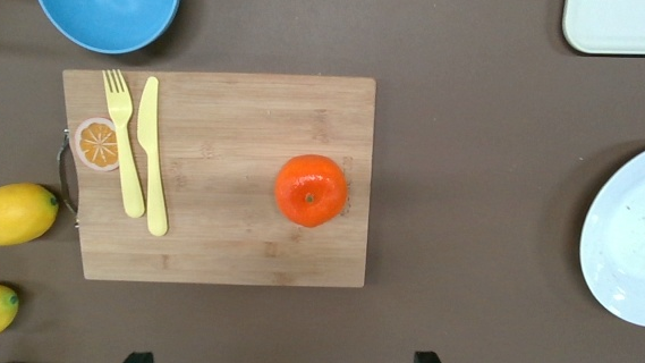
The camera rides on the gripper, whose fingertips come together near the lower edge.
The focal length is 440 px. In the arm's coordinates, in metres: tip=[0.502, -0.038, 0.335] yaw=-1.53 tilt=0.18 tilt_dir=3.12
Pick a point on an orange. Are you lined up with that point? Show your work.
Orange: at (311, 185)
Spot straight below the gripper: (305, 184)
Error right in the picture ≈ 0.005 m
Error up in the picture ≈ -0.001 m
Picture right, in the arm's axes = (cos(yaw), sin(yaw)) = (cos(-1.53), sin(-1.53)) = (0.041, -0.999)
Picture up, in the arm's axes = (-sin(yaw), cos(yaw)) = (0.999, 0.041)
Move = error right × picture right + error up × picture up = 0.005 × (0.041, -0.999) + (-0.001) × (0.999, 0.041) = (-0.001, -0.005) m
Goal = tip + move = (0.502, -0.038) + (-0.001, -0.005) = (0.501, -0.043) m
Distance to move = √((-0.001)² + (-0.005)²) = 0.005 m
Lined up (within 0.02 m)? 0.005 < 0.02, so yes
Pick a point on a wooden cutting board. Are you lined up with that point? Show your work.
Wooden cutting board: at (230, 127)
Spot straight below the gripper: (305, 184)
Error right in the picture ≈ -0.081 m
Error up in the picture ≈ 0.049 m
Picture right, in the arm's axes = (cos(yaw), sin(yaw)) = (cos(-1.53), sin(-1.53)) = (0.041, -0.999)
Picture up, in the arm's axes = (-sin(yaw), cos(yaw)) = (0.999, 0.041)
Move = error right × picture right + error up × picture up = -0.081 × (0.041, -0.999) + 0.049 × (0.999, 0.041) = (0.046, 0.083) m
Goal = tip + move = (0.502, -0.038) + (0.046, 0.083) = (0.548, 0.045) m
Distance to move = √(0.046² + 0.083²) = 0.095 m
Lined up (within 0.02 m)? 0.095 ≥ 0.02, so no
